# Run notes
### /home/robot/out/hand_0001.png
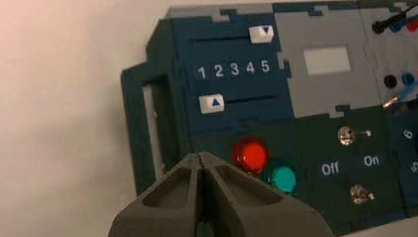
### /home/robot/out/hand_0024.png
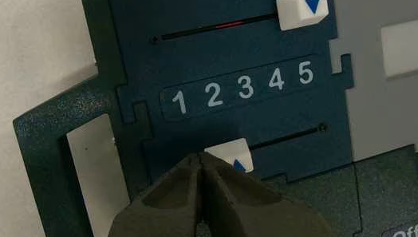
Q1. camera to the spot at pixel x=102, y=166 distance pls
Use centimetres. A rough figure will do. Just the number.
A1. 22

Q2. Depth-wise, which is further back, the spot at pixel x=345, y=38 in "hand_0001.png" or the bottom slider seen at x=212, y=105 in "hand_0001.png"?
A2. spot at pixel x=345, y=38 in "hand_0001.png"

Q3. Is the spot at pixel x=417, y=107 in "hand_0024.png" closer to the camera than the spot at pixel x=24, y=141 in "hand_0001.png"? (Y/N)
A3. Y

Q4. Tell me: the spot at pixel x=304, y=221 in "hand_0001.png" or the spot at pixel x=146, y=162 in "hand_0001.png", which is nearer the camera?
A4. spot at pixel x=304, y=221 in "hand_0001.png"

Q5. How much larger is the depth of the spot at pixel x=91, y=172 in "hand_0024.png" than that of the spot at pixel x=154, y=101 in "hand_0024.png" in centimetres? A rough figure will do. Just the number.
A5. 8

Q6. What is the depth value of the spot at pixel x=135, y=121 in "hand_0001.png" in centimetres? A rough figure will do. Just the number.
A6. 27

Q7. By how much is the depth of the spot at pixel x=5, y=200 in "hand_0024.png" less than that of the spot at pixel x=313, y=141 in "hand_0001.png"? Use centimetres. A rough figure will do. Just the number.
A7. 11

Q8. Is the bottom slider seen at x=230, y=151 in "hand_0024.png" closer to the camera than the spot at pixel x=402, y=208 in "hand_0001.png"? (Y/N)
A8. Y

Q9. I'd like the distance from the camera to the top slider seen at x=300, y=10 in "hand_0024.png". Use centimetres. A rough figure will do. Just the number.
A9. 14

